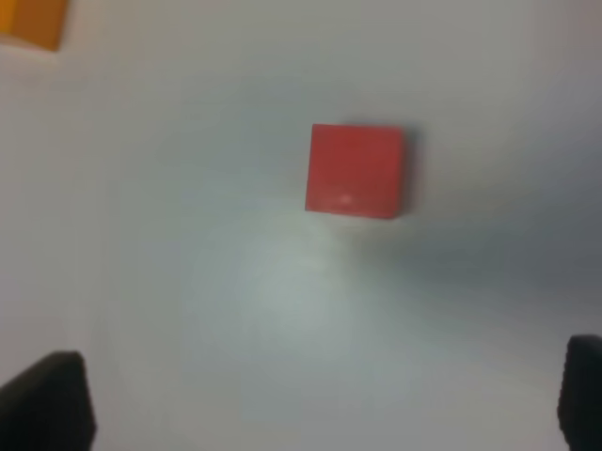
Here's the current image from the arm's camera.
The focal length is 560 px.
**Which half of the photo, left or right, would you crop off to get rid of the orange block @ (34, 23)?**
left

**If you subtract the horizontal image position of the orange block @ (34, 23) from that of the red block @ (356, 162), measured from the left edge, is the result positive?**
yes

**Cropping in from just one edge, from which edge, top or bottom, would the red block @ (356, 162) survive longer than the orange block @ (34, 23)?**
top

